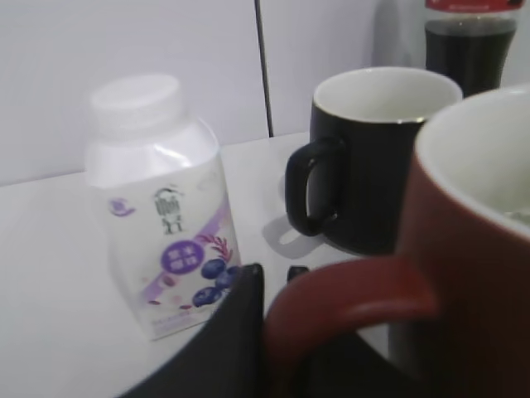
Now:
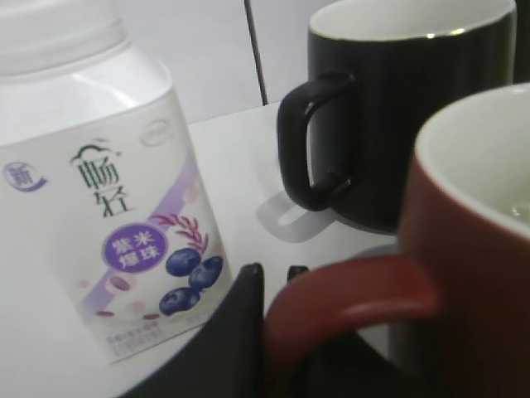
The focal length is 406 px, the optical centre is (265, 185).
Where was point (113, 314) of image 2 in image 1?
[159, 303]
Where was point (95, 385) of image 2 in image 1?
[141, 355]
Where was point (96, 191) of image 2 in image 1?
[163, 218]
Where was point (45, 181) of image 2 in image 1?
[133, 210]
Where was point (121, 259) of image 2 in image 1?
[171, 264]
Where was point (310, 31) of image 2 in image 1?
[313, 104]
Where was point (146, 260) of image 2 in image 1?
[188, 266]
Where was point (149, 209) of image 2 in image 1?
[195, 231]
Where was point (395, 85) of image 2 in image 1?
[373, 152]
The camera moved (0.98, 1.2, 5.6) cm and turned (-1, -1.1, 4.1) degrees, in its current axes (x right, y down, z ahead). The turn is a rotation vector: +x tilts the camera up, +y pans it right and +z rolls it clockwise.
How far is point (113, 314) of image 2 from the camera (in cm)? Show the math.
Same point in image 1: (159, 303)
Lens distortion: small
Corrected for the turn = (159, 303) rotated by (1, 1.1, -4.1) degrees = (176, 302)
Shift in x = 176 − 113 = 63 px
Pixels from centre = 176 − 265 = -89 px
Depth = (focal length × move right − pixels from centre × move ahead) ÷ shift = (406 × 0.98 − (-89) × 5.6) ÷ 63 = (397.88 − (-498.4)) ÷ 63 = 896.28 ÷ 63 = 14.2 cm
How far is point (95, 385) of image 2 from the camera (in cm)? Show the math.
Same point in image 1: (141, 355)
Lens distortion: small
Corrected for the turn = (141, 355) rotated by (1, 1.1, -4.1) degrees = (162, 354)
Shift in x = 162 − 95 = 67 px
Pixels from centre = 162 − 265 = -103 px
Depth = (focal length × move right − pixels from centre × move ahead) ÷ shift = (406 × 0.98 − (-103) × 5.6) ÷ 67 = (397.88 − (-576.8)) ÷ 67 = 974.68 ÷ 67 = 14.5 cm
